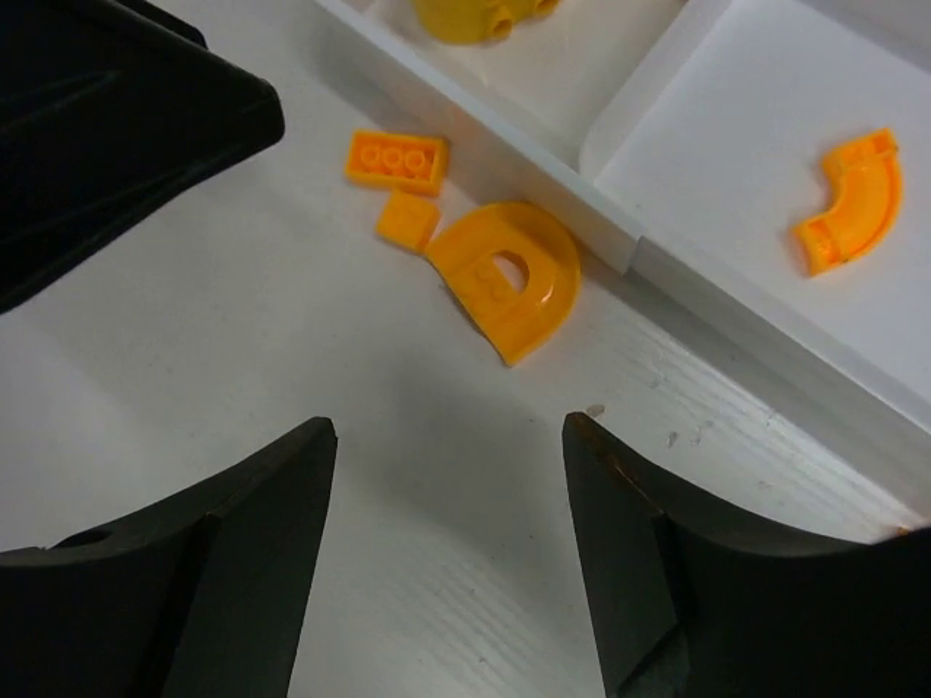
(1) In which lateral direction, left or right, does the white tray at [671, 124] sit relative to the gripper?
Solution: right
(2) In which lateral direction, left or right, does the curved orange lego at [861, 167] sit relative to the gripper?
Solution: right
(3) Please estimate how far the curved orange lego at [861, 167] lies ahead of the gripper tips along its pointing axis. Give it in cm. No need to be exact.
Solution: 6 cm
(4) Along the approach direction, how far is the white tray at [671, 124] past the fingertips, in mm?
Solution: 90 mm
